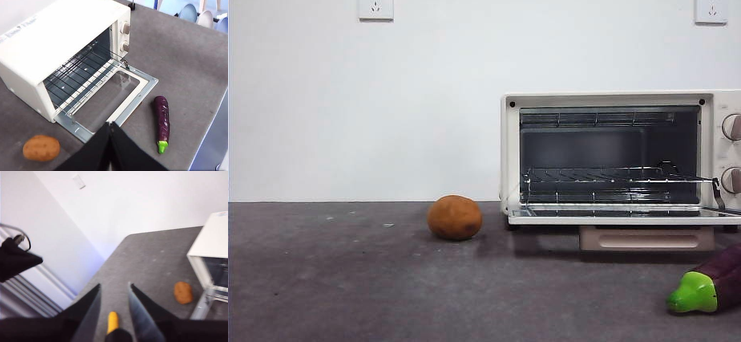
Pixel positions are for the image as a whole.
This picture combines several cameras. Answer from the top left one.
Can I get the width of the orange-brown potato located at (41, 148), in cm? 6.5 cm
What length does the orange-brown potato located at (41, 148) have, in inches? 3.7 in
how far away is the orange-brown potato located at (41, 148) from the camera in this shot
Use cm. 55.2 cm
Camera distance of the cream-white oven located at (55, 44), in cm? 55.2 cm
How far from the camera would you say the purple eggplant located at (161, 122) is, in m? 0.605 m
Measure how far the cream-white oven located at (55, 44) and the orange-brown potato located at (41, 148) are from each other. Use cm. 26.0 cm
